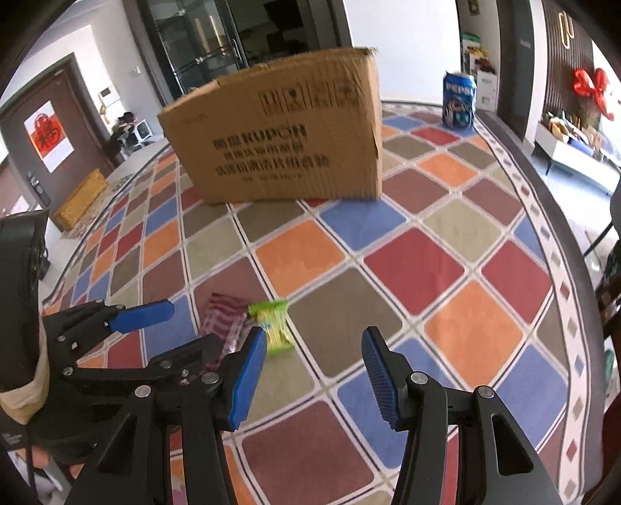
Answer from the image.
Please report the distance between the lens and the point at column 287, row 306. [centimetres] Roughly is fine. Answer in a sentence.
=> In camera coordinates, the point at column 287, row 306 has a depth of 19 centimetres.
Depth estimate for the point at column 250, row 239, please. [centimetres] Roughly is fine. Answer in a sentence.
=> The z-distance from the camera to the point at column 250, row 239 is 24 centimetres.
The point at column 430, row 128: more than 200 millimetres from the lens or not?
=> Yes.
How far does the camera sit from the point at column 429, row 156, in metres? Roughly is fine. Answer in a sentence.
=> From where the picture was taken, the point at column 429, row 156 is about 0.28 metres away.
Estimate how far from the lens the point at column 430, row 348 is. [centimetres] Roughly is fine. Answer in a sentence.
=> The point at column 430, row 348 has a depth from the camera of 15 centimetres.
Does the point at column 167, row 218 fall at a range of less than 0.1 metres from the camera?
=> No.
